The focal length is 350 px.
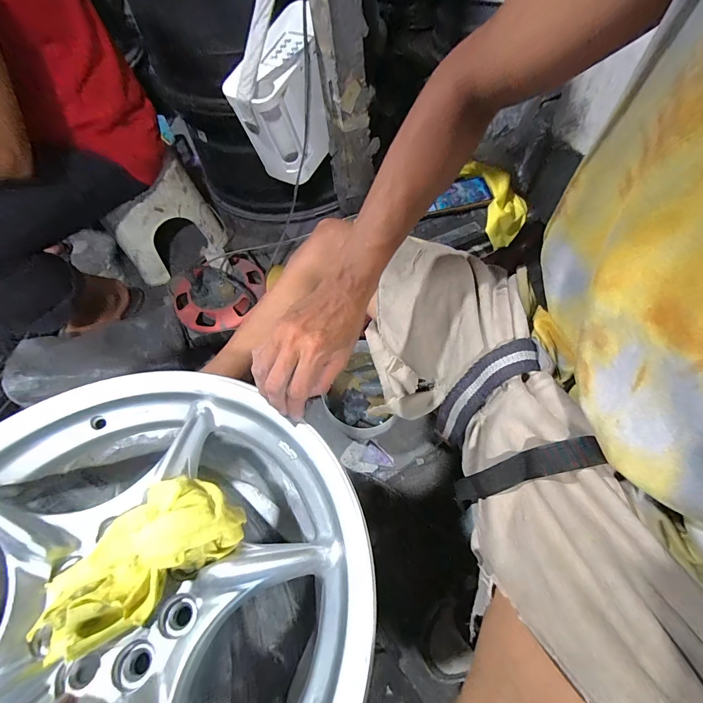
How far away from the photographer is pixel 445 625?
0.501 meters

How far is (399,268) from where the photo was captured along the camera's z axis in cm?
48.9

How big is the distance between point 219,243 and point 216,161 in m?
0.203

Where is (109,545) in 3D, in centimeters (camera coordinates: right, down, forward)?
(-20.9, 16.7, 30.4)

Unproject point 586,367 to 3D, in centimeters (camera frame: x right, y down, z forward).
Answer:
(18.4, 1.3, 27.6)

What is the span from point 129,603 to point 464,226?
0.704 metres

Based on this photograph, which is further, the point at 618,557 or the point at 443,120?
the point at 443,120

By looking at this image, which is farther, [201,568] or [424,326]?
[424,326]

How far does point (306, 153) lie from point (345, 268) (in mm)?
354

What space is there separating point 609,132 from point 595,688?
0.348m

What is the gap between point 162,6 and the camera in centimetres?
61.2

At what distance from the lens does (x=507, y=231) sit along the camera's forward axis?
660 mm

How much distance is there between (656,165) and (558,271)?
113mm

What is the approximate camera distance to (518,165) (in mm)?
814

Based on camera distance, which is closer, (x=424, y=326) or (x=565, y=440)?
(x=565, y=440)

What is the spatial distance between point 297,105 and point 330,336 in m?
0.415

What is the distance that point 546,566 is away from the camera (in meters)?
0.279

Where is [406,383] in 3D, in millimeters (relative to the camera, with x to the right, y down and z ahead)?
(95, 54, 605)

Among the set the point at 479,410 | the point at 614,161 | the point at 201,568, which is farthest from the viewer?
the point at 479,410

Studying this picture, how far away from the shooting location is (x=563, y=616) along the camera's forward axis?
25.3 centimetres

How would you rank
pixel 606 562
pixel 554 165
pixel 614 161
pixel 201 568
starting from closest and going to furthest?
pixel 614 161 < pixel 606 562 < pixel 201 568 < pixel 554 165

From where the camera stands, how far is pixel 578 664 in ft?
0.751

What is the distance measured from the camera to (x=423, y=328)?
47.3cm
